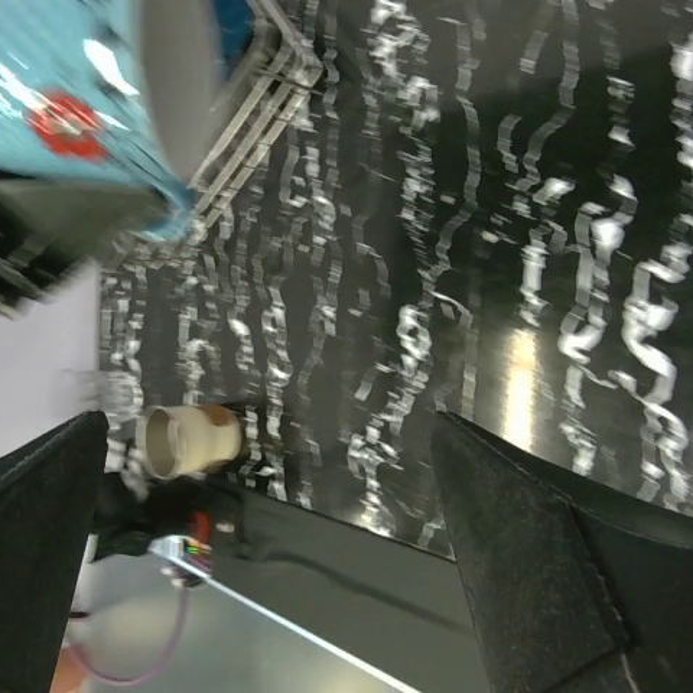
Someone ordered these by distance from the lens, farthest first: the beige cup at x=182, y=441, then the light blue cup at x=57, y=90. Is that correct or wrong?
Correct
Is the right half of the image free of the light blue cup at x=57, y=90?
Yes
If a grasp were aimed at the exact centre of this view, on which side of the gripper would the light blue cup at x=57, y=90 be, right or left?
Left
